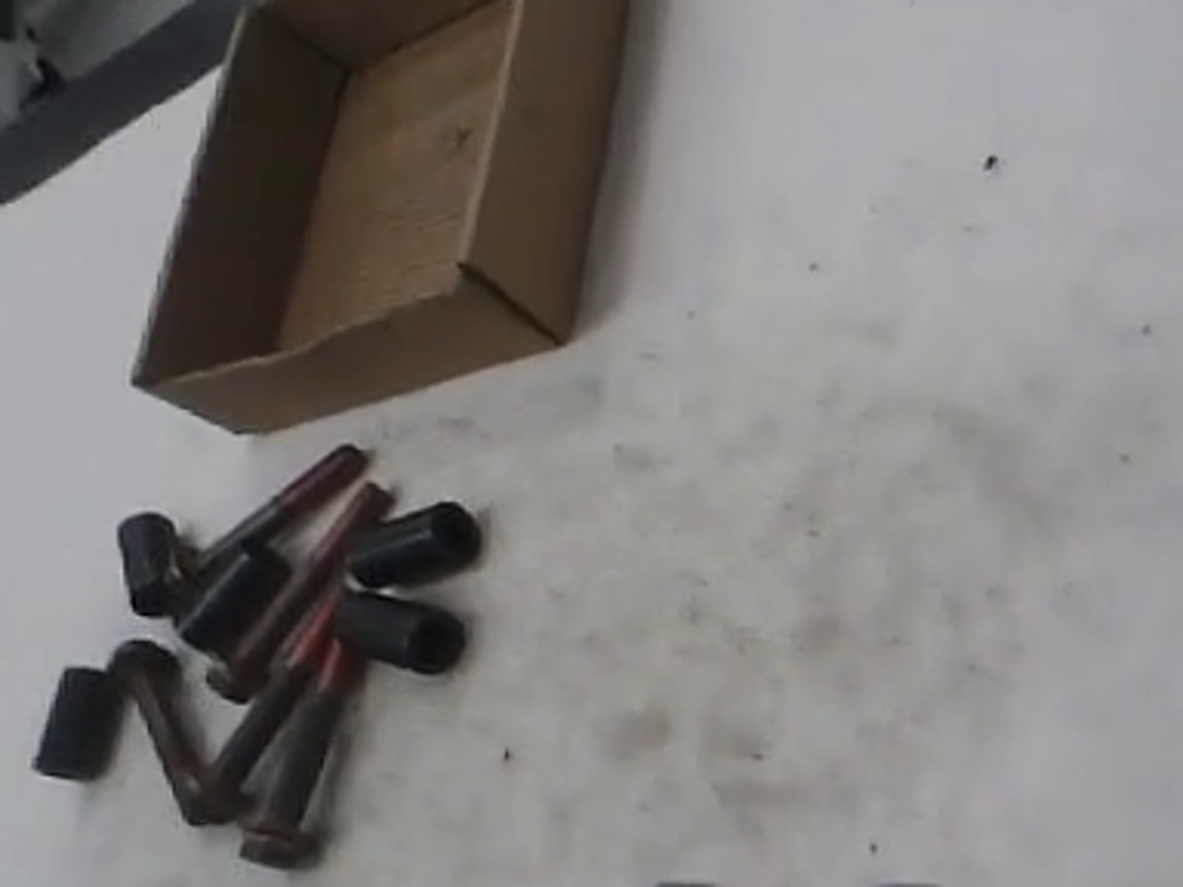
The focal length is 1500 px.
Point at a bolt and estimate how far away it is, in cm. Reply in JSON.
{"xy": [241, 676], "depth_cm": 41.0}
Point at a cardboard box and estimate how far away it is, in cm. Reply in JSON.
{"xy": [380, 238], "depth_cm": 47.0}
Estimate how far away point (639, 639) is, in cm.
34.8
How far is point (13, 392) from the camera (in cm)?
57.1
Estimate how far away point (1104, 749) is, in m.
0.274
